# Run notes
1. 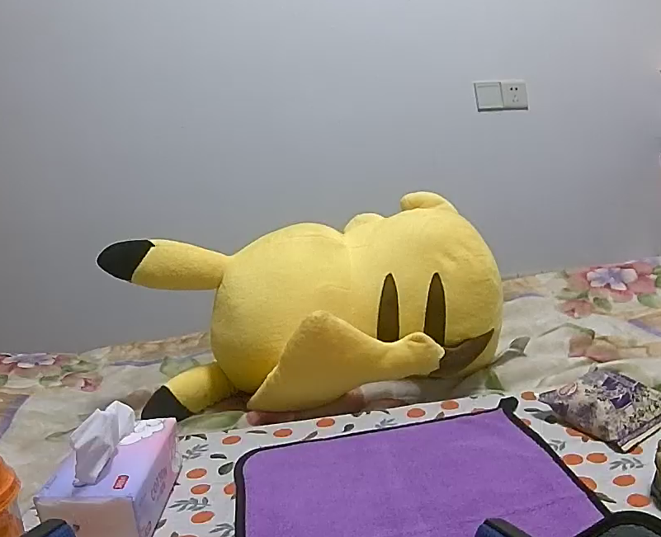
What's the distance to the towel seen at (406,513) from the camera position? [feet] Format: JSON {"answer_ft": 1.5}
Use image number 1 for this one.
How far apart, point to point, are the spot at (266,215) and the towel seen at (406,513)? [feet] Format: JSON {"answer_ft": 4.7}
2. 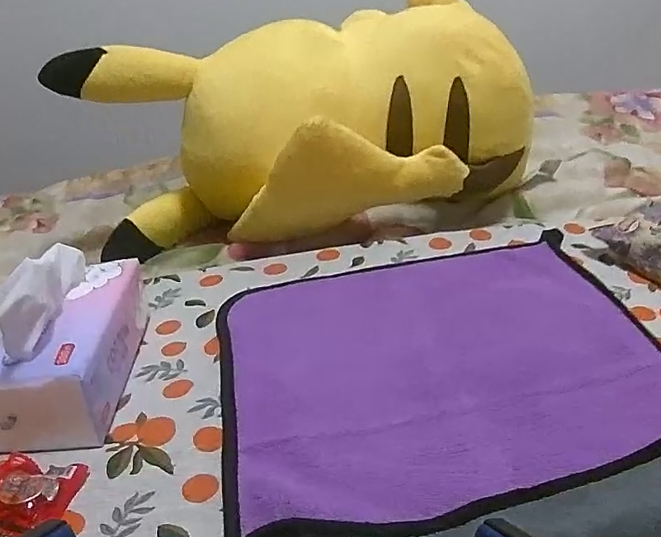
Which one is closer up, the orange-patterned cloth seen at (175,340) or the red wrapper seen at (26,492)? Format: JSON {"answer": "red wrapper"}
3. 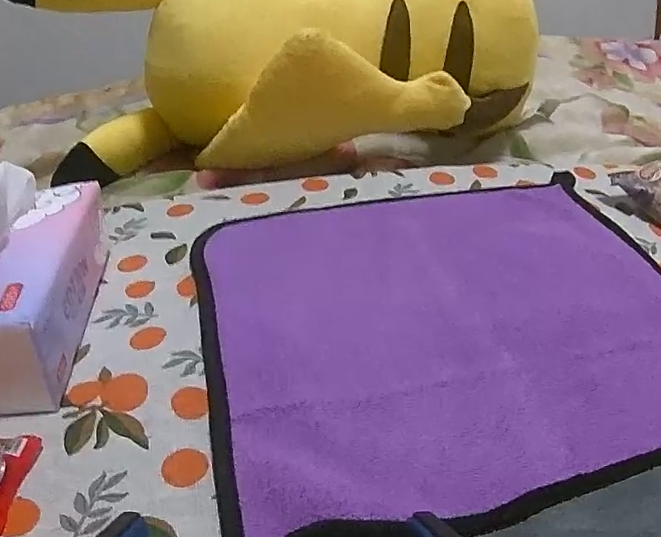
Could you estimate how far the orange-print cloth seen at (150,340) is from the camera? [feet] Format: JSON {"answer_ft": 1.1}
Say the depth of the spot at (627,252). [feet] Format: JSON {"answer_ft": 1.3}
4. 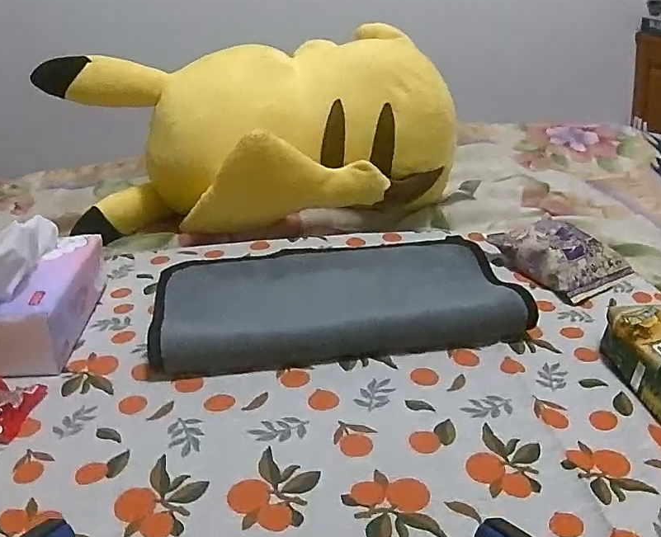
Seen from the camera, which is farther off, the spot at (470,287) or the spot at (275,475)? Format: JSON {"answer": "spot at (470,287)"}
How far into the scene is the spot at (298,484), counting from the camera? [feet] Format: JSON {"answer_ft": 1.1}
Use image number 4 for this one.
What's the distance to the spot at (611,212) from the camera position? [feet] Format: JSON {"answer_ft": 2.7}
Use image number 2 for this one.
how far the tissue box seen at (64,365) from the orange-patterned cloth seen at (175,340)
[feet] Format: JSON {"answer_ft": 0.4}
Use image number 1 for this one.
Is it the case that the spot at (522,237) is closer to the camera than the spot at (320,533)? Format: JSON {"answer": false}
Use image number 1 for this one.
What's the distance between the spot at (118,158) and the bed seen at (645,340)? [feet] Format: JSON {"answer_ft": 4.9}
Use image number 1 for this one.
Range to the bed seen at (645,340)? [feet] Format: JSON {"answer_ft": 2.9}
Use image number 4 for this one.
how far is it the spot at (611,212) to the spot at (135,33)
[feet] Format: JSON {"answer_ft": 4.5}
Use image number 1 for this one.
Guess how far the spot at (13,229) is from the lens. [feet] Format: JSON {"answer_ft": 5.8}
